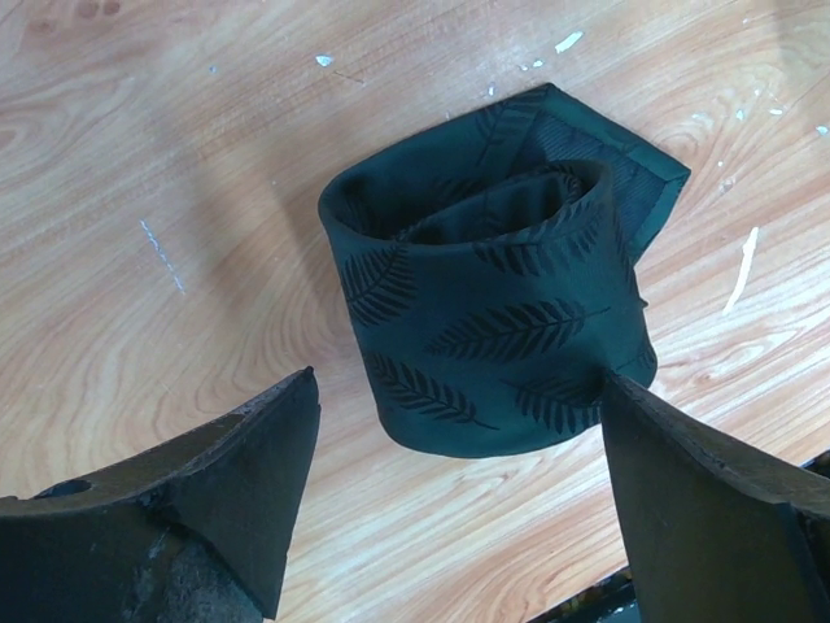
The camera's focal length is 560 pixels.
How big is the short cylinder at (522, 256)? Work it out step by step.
Physical size: about 9.5 cm
Edge pixels: (479, 109), (576, 435)
Apparent size = sqrt((576 - 479)^2 + (435 - 109)^2) = 340 px
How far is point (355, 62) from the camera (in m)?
0.15
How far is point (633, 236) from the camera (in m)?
0.18
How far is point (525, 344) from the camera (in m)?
0.13
